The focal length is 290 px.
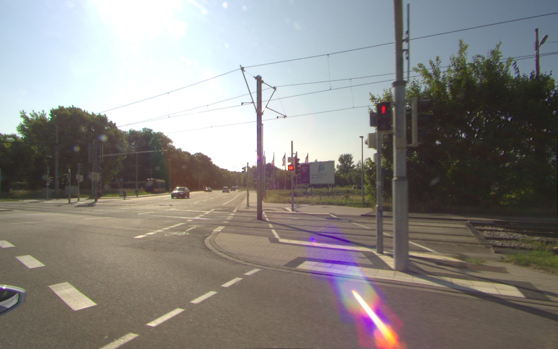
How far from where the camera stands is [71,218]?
15260 millimetres

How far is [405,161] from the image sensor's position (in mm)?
5416

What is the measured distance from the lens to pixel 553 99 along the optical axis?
15.6 meters

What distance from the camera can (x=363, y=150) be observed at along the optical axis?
22821 mm

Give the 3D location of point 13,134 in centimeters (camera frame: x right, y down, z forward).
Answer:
(-5299, -864, 5687)

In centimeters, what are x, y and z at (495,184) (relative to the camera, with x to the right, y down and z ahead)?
(1451, 28, 1914)

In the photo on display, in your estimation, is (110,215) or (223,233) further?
(110,215)

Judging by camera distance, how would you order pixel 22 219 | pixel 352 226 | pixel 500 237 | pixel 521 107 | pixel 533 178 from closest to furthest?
pixel 500 237
pixel 352 226
pixel 22 219
pixel 521 107
pixel 533 178

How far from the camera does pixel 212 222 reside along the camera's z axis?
14.0m

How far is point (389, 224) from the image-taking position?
12.8 m

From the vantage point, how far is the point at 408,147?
5.40 metres

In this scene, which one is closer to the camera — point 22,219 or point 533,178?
point 22,219

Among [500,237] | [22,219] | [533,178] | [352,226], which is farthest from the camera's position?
[533,178]

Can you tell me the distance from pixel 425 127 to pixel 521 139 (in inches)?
658

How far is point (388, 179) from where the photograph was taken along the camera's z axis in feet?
79.8

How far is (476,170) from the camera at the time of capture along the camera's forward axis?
1943 cm

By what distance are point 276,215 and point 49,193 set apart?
4430 cm

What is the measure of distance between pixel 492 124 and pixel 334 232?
13.9 metres

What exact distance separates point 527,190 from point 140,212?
27.7m

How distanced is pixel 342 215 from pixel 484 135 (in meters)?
11.2

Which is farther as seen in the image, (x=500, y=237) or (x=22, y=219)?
(x=22, y=219)

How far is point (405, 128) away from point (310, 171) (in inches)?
1963

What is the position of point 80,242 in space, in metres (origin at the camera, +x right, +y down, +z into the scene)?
(-5.70, 1.71, 8.16)
